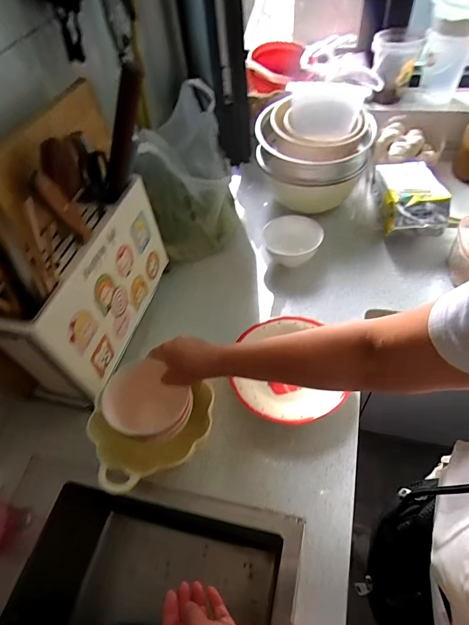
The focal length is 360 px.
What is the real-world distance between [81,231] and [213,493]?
429 millimetres

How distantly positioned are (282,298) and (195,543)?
1.653ft

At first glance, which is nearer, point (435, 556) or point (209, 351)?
point (435, 556)

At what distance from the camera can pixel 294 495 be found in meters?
0.52

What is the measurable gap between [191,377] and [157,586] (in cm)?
40.0

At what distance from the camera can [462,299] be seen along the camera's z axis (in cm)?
27.7

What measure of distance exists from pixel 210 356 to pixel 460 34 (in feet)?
3.09

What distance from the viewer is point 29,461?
1.983 feet

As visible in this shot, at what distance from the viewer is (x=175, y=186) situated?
79.0 centimetres

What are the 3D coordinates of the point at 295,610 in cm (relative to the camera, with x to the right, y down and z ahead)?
(7.8, 38.0, 43.0)

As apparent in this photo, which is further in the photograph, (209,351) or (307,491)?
(307,491)

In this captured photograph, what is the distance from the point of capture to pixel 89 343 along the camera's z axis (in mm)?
572

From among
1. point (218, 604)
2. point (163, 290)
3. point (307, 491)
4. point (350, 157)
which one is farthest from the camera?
point (163, 290)

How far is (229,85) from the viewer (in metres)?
0.71

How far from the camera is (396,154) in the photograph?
3.027 ft

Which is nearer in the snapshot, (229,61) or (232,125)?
(229,61)

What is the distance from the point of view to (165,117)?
1.12 meters

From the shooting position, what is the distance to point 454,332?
10.80 inches

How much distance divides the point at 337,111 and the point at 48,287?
860 mm

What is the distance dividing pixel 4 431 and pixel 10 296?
289 mm

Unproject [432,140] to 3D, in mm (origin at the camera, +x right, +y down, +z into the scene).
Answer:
(516, -444, 983)

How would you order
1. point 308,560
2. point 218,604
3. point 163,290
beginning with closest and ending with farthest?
point 218,604 < point 308,560 < point 163,290

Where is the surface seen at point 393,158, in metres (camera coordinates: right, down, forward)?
(0.390, -0.374, 0.925)
